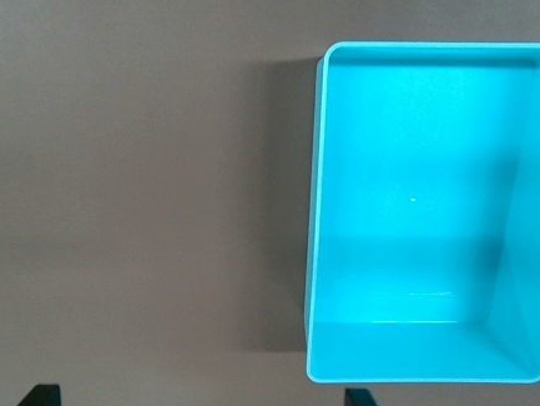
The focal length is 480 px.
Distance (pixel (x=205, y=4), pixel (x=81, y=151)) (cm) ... 19
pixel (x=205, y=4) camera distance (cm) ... 46
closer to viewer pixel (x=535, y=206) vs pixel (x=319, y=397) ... pixel (x=535, y=206)
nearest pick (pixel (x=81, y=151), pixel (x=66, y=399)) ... pixel (x=81, y=151)
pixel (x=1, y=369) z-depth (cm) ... 56
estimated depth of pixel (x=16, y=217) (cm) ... 51
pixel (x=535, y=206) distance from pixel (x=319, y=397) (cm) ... 32
